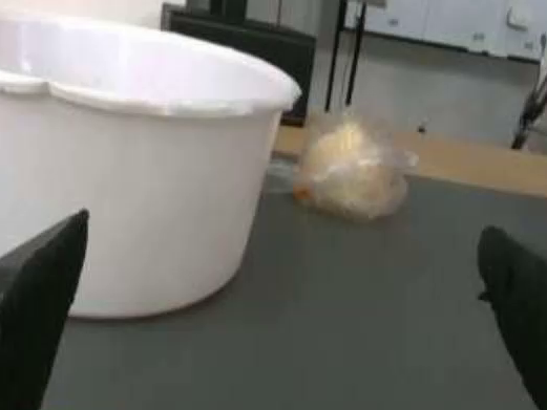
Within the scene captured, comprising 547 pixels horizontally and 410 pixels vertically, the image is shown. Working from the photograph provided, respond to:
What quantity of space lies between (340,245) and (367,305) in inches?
2.96

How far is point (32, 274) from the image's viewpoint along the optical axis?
0.097 metres

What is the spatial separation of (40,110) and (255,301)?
152mm

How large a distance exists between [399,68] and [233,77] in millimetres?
3019

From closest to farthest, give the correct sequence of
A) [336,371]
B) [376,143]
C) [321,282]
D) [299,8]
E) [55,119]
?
[55,119], [336,371], [321,282], [376,143], [299,8]

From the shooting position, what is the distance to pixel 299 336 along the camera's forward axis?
291 millimetres

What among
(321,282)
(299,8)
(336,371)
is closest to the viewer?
(336,371)

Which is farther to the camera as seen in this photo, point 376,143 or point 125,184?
point 376,143

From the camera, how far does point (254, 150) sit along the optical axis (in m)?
0.282

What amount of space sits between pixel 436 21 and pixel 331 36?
0.602 metres

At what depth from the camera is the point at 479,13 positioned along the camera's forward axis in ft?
10.158

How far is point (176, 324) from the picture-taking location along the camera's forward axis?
27.8 cm

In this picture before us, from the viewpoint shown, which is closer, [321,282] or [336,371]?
[336,371]

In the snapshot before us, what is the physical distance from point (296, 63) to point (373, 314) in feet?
1.391

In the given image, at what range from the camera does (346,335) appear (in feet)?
0.986

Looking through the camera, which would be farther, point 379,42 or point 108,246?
point 379,42

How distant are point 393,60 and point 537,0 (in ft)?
2.795

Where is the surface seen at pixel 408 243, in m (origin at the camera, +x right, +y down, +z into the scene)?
(0.114, 0.025, 0.439)

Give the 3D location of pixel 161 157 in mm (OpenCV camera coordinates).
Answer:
(-53, -17, 239)

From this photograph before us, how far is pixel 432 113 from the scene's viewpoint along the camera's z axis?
3340 mm

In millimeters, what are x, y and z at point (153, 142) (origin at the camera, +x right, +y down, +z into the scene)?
(-55, -22, 233)

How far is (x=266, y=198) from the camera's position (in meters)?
0.459

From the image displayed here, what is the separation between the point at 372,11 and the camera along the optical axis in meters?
2.974
